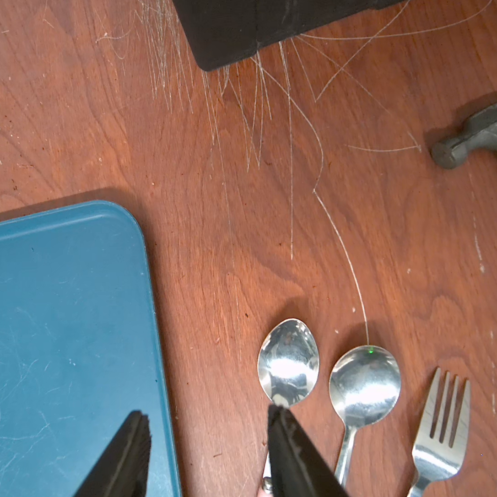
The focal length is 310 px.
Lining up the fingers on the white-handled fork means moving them 12 cm right and 7 cm down.
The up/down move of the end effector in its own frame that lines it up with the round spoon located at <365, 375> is 5 cm down.
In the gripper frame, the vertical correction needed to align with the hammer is 7 cm up.
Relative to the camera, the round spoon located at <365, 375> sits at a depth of 17 cm.
